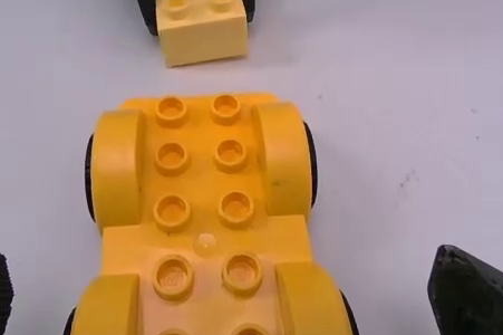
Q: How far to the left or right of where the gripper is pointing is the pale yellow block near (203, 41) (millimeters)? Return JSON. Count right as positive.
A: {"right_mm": -6}
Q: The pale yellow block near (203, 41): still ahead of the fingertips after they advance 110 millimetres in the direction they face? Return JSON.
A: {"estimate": false}
